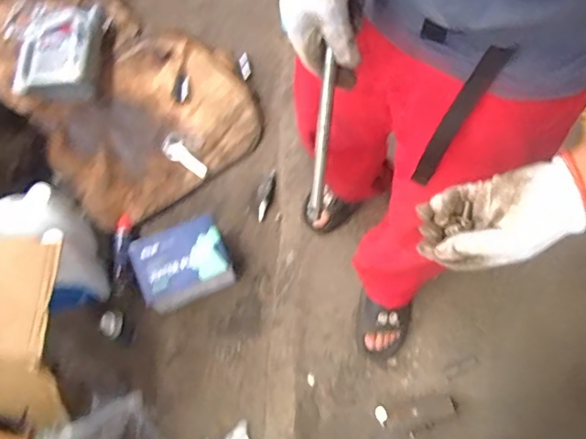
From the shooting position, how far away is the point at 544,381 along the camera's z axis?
1150 mm

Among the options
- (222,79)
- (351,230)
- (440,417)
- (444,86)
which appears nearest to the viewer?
(444,86)

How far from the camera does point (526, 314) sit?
3.978 ft

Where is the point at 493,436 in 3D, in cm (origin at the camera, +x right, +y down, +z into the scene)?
(43.6, 47.2, 109.3)

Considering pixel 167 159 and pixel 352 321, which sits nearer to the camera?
pixel 352 321

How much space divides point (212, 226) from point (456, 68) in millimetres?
787

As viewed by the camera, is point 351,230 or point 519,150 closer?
point 519,150

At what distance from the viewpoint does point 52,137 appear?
4.791ft

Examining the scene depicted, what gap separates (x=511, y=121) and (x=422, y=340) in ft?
2.351

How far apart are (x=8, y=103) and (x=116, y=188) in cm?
42.1

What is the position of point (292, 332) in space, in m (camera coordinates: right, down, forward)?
(-0.001, 0.273, 1.226)

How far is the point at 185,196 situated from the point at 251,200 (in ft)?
0.591

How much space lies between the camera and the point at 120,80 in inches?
60.02

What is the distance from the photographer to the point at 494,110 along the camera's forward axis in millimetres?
588

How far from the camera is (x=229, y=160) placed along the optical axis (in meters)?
1.437

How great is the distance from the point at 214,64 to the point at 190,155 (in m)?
0.326

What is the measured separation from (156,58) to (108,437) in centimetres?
107.4

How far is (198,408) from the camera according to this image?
1188 mm

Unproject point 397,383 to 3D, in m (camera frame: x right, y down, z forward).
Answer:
(0.239, 0.375, 1.154)

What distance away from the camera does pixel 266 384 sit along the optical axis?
120.3cm

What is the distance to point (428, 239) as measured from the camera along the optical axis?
1.739 feet

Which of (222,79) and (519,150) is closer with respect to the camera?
(519,150)

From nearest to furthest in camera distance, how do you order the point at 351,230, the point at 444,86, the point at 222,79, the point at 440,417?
the point at 444,86 < the point at 440,417 < the point at 351,230 < the point at 222,79
